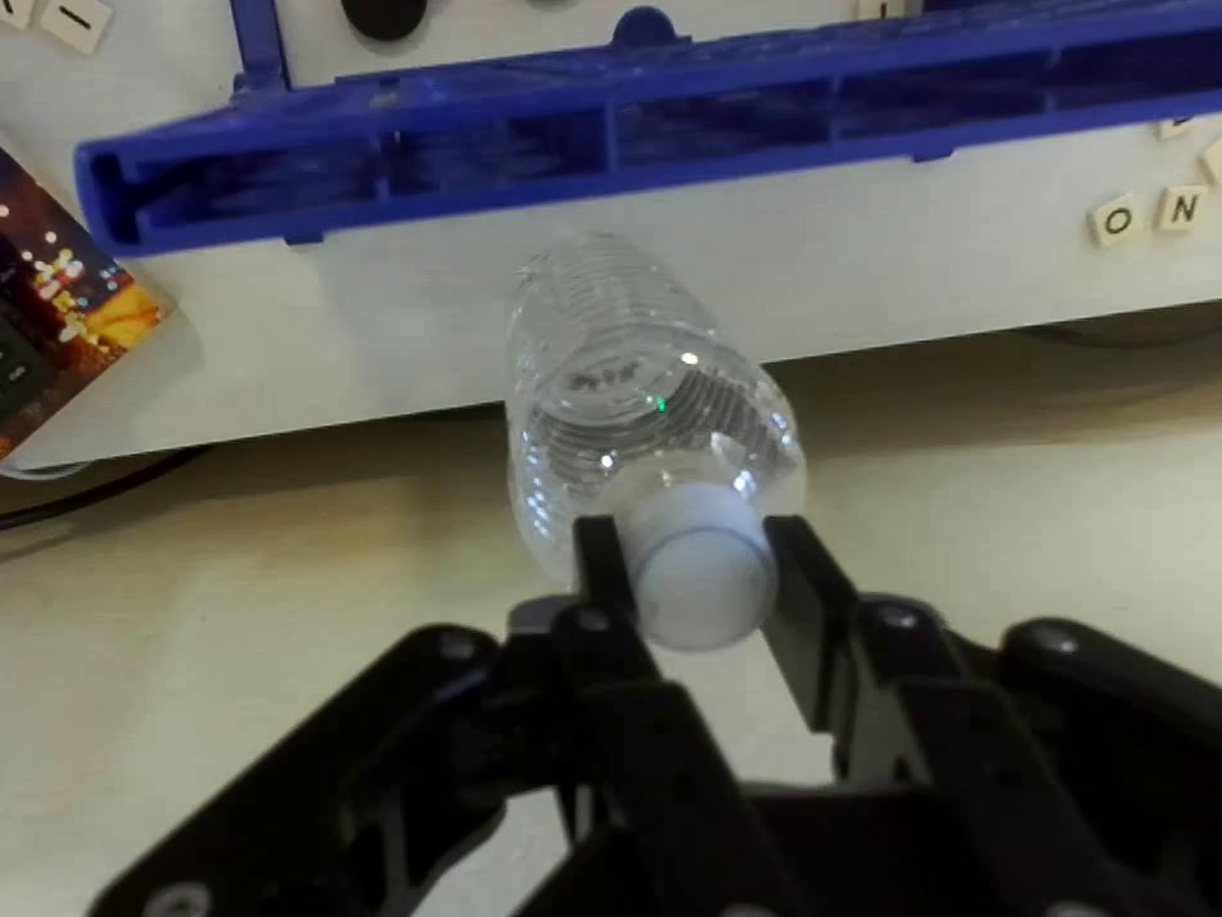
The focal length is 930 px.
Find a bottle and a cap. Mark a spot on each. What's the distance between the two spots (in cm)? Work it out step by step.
Bottle: pixel (654, 437), depth ≈ 19.8 cm
Cap: pixel (700, 562), depth ≈ 16.1 cm
Gap in the image plane ≈ 2.3 cm
Depth gap = 19.8 - 16.1 = 3.7 cm
Total distance = √(gap in the image plane² + depth gap²) = √(2.3² + 3.7²) = 4.4 cm
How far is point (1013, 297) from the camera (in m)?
0.427
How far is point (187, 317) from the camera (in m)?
0.393
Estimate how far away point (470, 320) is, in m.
0.410
